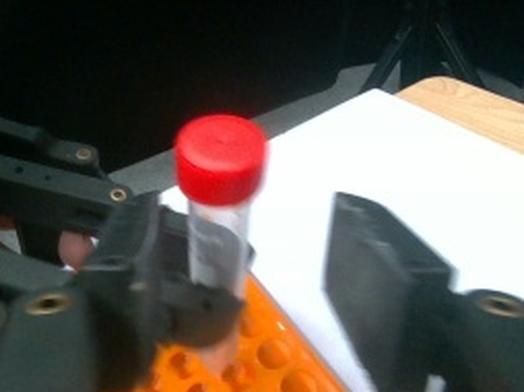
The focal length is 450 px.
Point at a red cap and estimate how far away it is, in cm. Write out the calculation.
Pixel: (221, 139)
Edges: (220, 116), (220, 205)
Apparent size = 205 − 116 = 89 px
Physical size ≈ 2.2 cm
Depth = focal length × physical size / apparent size = 450 × 2.2 / 89 = 11.1 cm
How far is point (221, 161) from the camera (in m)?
0.099
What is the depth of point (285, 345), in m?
0.244
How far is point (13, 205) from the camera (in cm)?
15.7
